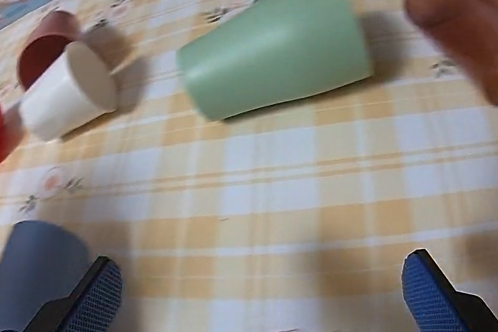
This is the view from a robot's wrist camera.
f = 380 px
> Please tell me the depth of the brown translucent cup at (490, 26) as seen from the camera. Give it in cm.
About 16.2 cm from the camera.
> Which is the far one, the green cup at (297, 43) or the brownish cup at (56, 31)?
It's the brownish cup.
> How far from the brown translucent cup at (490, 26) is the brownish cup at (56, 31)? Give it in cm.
Estimated: 32.2 cm.
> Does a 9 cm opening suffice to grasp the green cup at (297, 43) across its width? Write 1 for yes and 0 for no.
1
